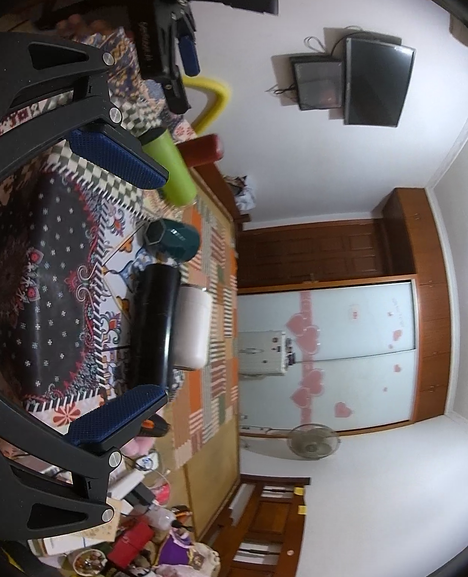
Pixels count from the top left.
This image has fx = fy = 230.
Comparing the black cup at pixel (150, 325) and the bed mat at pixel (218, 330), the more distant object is the bed mat.
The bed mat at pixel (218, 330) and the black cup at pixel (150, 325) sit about 897 mm from each other.
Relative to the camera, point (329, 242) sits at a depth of 2740 mm.
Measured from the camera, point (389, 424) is 1682 mm away.
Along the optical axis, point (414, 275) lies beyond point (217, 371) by 724 mm.
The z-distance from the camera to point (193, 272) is 948 mm.
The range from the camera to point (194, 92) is 1018 mm.
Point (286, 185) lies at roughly 2162 mm from the camera.
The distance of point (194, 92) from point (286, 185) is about 1381 mm.
